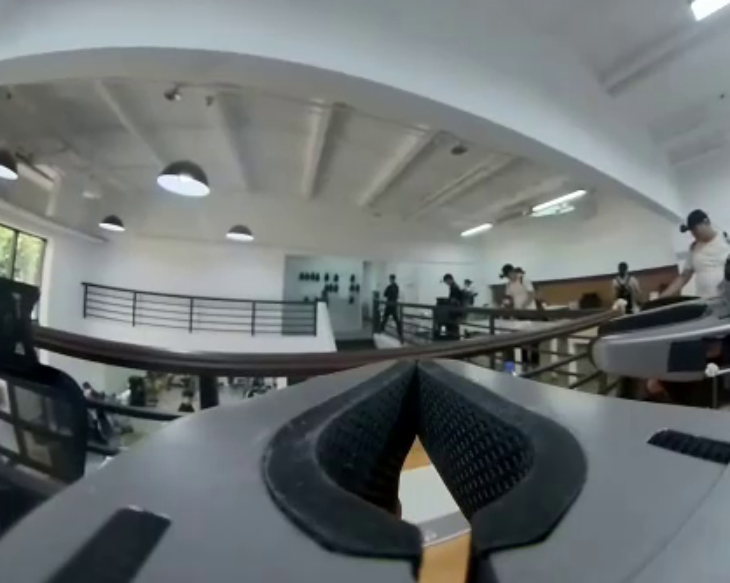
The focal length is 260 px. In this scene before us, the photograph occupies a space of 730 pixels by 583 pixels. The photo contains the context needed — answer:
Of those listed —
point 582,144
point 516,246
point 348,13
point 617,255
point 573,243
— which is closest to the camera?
point 348,13

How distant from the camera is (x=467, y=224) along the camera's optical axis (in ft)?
20.760

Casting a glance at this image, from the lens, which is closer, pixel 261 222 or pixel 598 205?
pixel 598 205

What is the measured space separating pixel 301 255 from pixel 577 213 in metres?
6.443

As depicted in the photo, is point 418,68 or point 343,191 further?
point 343,191

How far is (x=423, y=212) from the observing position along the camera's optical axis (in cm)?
642.3

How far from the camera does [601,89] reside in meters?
1.733

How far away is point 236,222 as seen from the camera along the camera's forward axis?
5.778 m

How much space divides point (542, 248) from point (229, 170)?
7150 millimetres

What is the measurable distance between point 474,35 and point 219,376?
250.9cm

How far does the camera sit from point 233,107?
10.382 ft

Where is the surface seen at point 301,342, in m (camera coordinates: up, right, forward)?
(-1.156, -1.410, 5.981)

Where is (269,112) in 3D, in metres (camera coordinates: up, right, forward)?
(2.605, -1.548, 3.337)

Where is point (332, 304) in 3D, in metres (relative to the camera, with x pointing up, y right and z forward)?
(-0.323, -0.778, 6.488)

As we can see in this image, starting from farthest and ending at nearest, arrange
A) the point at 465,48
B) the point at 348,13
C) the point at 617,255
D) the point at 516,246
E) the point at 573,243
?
the point at 516,246 > the point at 573,243 > the point at 617,255 > the point at 465,48 > the point at 348,13

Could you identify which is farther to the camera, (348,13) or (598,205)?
(598,205)

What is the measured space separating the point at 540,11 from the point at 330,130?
3385mm

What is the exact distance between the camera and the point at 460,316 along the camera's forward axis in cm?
435.5

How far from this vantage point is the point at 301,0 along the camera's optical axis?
35.05 inches

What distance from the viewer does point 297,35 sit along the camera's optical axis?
88.9 cm

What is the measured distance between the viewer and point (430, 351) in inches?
42.91

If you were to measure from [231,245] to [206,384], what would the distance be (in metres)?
5.837

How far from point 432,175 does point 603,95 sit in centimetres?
338.7
